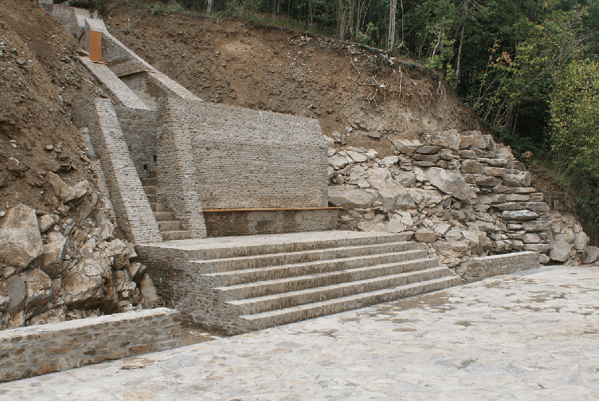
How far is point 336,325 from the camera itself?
254 inches

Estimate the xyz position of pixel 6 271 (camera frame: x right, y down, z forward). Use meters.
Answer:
(-3.71, 0.90, 6.27)

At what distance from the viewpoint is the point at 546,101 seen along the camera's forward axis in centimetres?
1812

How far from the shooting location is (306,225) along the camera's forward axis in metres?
11.3

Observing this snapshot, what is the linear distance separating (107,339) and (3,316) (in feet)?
6.49

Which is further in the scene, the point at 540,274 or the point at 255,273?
the point at 540,274

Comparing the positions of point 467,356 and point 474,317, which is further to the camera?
point 474,317

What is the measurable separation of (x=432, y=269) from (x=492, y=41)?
1342 cm

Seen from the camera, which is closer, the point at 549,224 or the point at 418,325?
the point at 418,325

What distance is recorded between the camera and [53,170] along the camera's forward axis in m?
7.72

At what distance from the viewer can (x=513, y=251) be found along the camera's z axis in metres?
14.2

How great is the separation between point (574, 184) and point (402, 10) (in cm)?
879

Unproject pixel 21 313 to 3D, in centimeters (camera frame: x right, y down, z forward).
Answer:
(-349, 141, 621)

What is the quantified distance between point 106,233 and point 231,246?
1.98 metres

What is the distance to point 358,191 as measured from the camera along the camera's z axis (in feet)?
42.0

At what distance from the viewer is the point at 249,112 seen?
11051 millimetres

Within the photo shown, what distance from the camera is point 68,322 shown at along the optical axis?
487 cm

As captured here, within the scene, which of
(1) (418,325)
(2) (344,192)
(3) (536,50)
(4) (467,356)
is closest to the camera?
(4) (467,356)

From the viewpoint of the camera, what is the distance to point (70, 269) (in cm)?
692

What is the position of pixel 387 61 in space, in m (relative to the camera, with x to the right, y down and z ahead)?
(2.96, -4.66, 16.88)

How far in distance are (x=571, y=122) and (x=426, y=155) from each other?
5.87 metres

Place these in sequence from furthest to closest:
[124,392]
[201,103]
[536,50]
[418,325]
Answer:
[536,50], [201,103], [418,325], [124,392]

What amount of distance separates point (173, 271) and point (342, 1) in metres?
14.8
